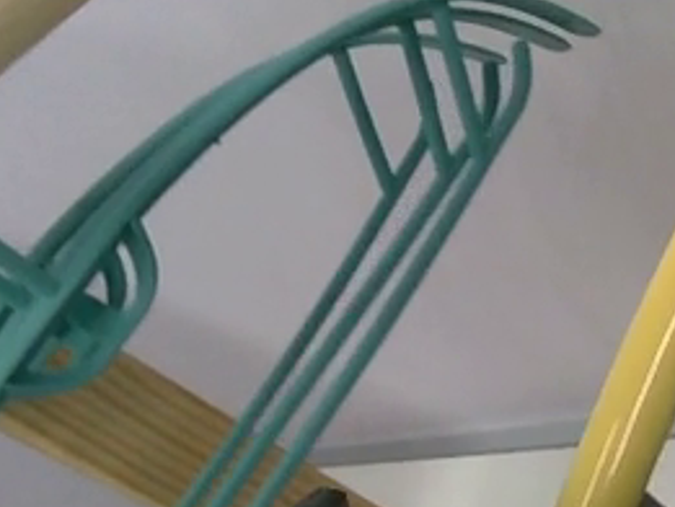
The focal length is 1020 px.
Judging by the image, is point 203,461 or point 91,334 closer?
point 91,334

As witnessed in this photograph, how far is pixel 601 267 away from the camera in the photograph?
0.628 metres

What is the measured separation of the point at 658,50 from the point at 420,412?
0.532m

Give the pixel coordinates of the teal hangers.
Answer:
[65,272]

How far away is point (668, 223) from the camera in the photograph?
567 millimetres

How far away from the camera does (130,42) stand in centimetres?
60.1

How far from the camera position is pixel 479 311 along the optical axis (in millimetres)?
729

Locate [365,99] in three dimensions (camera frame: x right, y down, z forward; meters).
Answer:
(0.017, -0.082, 0.565)

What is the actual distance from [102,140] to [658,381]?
0.625 meters

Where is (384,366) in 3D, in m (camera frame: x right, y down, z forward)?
(0.041, 0.096, 0.865)

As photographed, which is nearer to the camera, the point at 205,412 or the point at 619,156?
the point at 205,412

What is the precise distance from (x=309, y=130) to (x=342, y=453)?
20.51 inches

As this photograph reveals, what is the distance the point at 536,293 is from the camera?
68.1 centimetres

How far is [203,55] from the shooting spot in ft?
1.926

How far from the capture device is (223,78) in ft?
1.962

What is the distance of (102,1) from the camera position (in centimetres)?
57.8

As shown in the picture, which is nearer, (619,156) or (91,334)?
(91,334)

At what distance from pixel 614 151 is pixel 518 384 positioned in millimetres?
325
